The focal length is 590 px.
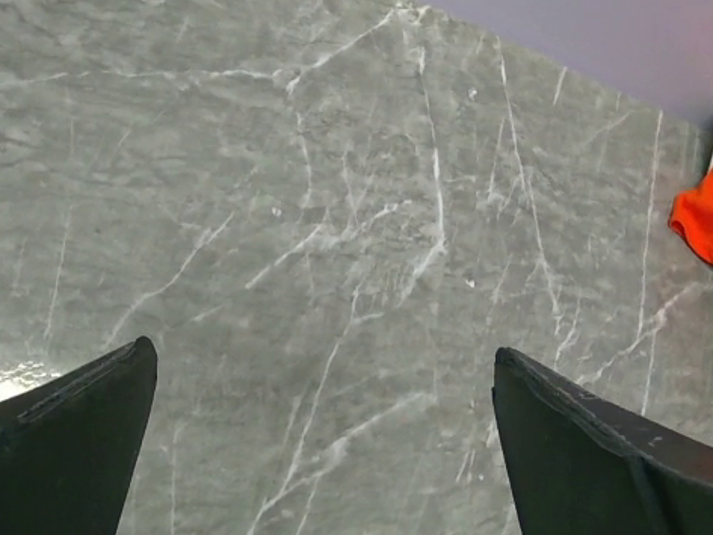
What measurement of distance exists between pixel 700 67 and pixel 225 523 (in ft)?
2.19

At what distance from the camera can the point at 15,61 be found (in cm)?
40.2

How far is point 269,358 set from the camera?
40.9 cm

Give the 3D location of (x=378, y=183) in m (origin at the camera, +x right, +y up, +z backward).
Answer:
(0.018, 0.070, -0.500)

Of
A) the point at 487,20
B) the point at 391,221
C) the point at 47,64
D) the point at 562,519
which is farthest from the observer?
the point at 487,20

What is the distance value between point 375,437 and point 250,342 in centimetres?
11.4

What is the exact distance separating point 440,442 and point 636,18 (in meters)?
0.47

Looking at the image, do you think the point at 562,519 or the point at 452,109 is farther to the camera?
the point at 452,109

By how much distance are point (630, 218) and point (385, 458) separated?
1.271 feet

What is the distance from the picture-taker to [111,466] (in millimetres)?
120

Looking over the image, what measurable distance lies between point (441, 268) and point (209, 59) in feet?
0.83

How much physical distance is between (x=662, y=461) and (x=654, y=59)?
0.69m

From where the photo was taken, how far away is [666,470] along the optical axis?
7.3 cm

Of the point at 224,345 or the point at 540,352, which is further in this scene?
the point at 540,352

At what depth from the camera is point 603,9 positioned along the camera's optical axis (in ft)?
1.97

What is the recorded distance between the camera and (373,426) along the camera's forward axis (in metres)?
0.43

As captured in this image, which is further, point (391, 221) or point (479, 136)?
point (479, 136)

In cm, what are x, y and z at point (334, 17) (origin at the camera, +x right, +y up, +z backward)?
(-2.0, 22.6, -54.1)

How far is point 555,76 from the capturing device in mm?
652

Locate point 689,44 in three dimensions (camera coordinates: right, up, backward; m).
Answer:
(0.352, 0.235, -0.634)

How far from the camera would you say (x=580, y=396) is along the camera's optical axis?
108mm

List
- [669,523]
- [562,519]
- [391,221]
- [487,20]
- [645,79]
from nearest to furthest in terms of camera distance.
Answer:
[669,523], [562,519], [391,221], [487,20], [645,79]

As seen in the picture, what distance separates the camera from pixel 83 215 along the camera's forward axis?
0.39 m
